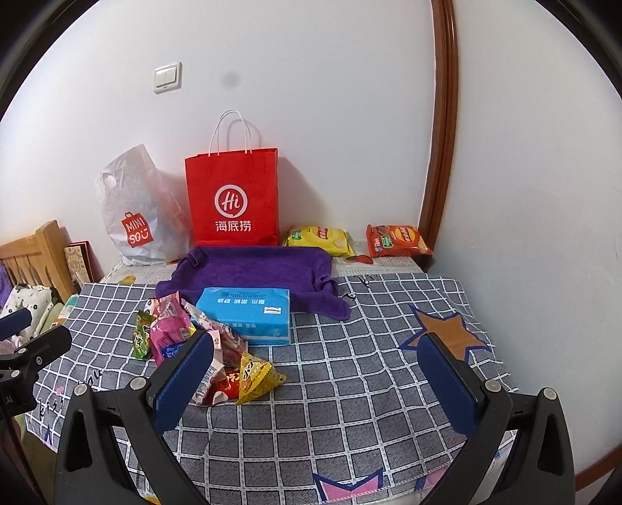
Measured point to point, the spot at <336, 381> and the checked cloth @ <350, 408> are 5.1cm apart.
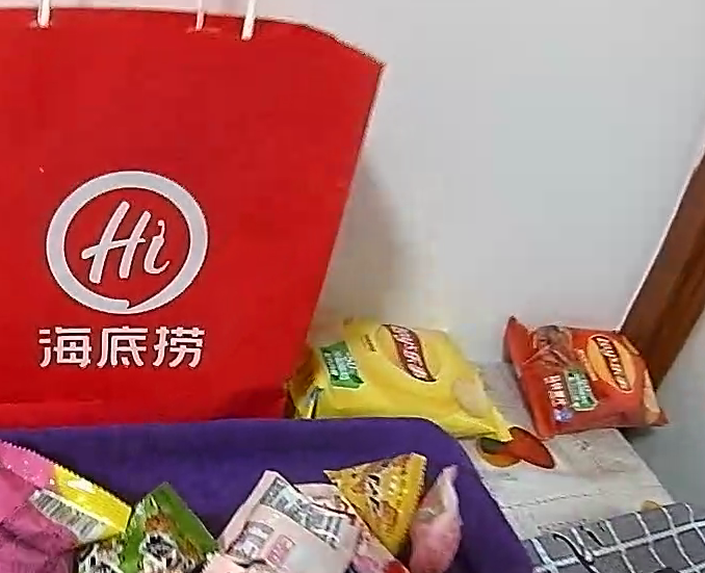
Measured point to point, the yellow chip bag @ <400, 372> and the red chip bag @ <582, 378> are 21.0cm apart.
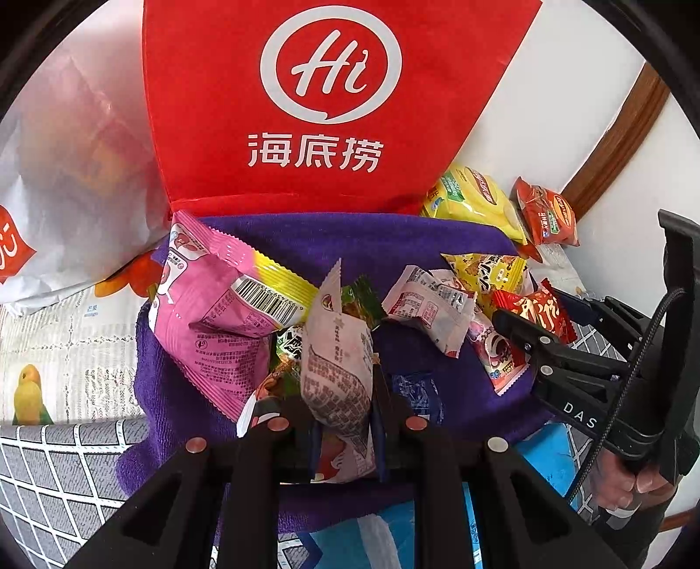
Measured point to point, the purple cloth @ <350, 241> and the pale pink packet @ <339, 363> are 15.8cm apart.
